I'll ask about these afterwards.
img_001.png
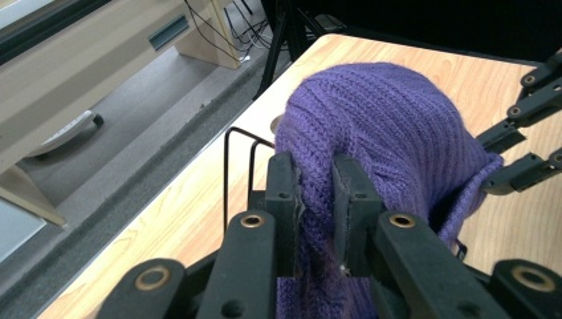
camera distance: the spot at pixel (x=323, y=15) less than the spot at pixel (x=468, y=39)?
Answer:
no
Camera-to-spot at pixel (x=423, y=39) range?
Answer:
1.288 meters
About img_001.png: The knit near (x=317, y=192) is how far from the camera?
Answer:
0.094 meters
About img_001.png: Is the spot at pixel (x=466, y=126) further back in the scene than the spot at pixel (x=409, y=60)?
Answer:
no
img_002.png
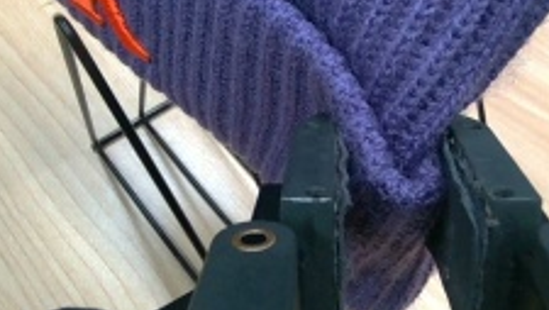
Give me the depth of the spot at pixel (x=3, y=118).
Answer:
0.361 meters
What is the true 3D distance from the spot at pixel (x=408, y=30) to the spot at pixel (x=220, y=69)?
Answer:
0.047 meters
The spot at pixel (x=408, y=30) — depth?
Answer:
0.077 meters
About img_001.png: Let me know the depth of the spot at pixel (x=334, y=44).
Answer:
0.552 meters
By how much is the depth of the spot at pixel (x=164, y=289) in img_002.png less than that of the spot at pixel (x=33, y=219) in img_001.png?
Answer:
0.840 meters
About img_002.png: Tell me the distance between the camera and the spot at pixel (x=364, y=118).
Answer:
0.083 meters
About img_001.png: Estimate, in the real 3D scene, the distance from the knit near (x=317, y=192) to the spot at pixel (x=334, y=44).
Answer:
0.521 meters
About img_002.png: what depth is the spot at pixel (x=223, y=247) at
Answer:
0.063 meters
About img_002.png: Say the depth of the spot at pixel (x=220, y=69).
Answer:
0.112 meters
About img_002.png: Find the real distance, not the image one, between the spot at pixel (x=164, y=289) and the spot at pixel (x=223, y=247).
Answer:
0.245 meters
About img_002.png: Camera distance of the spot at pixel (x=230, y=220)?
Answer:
0.314 meters
